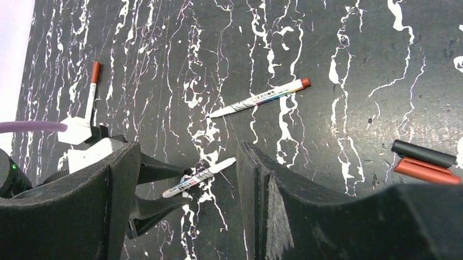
teleop check: sideways distance from claw to the reddish-brown pen cap at x=306, y=82? Round it. Answer: Right by 12cm
Teleop check — nudging the hand 20cm forward, would it still be short of the white pen at x=208, y=173? Return a boolean. Answer: False
What distance along the pointing axis separates the jaws from the reddish-brown pen cap at x=306, y=82? Round it. Answer: Roughly 12cm
Does reaching the white pen at x=208, y=173 mean moving the hand left or right? Answer: Right
